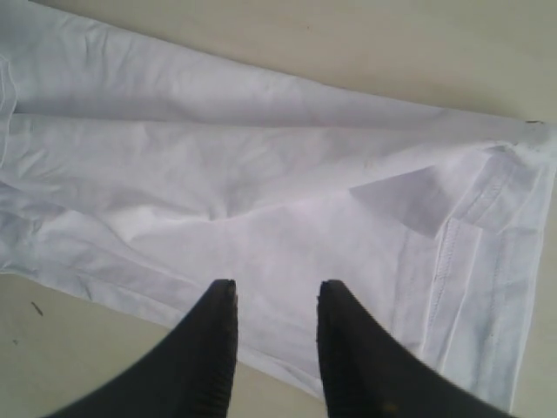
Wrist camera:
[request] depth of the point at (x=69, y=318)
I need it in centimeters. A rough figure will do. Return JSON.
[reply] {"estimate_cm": 33}
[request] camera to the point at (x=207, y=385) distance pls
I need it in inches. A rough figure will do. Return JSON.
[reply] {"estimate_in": 3}
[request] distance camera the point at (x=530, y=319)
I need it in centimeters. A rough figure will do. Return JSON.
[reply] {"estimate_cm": 26}
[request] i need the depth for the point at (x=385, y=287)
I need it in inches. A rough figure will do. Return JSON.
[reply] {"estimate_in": 11}
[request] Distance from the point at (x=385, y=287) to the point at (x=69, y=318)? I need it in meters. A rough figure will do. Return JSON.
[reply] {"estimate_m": 0.24}
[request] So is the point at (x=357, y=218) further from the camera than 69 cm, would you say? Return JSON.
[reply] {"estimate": false}
